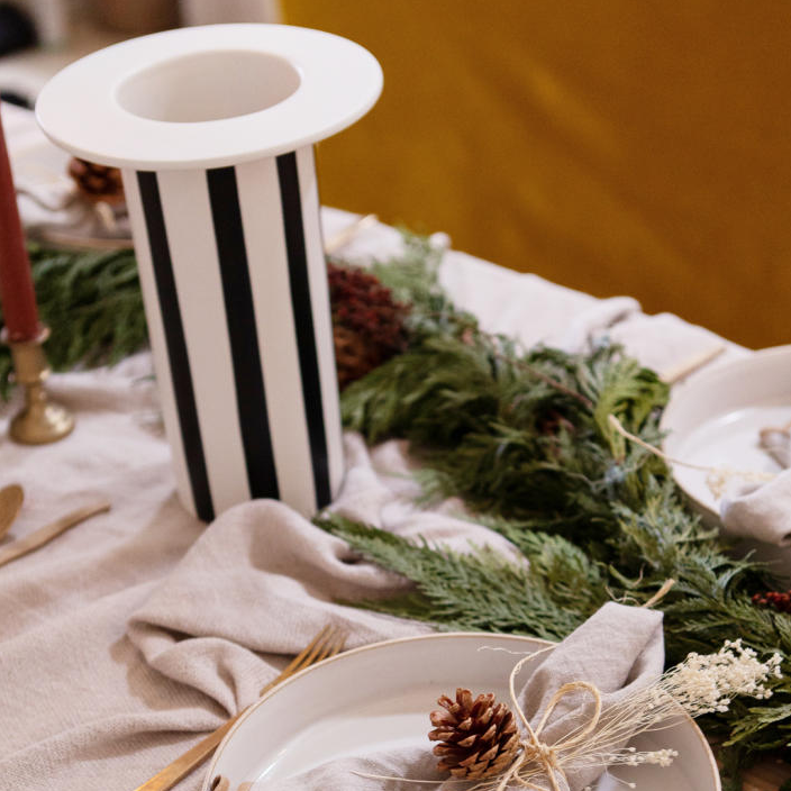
[request] longest dimension the black and white striped vase at <230, 241>
A rough figure will do.
[reply] approximately 1 foot
[request] Tell me the distance between the camera and the pine sprig at <487, 583>. A rough figure will do.
[reply] approximately 4 feet
[request] Work out how far the black and white striped vase at <230, 241> is from the camera's viewpoint. A rough figure will do.
[reply] approximately 4 feet
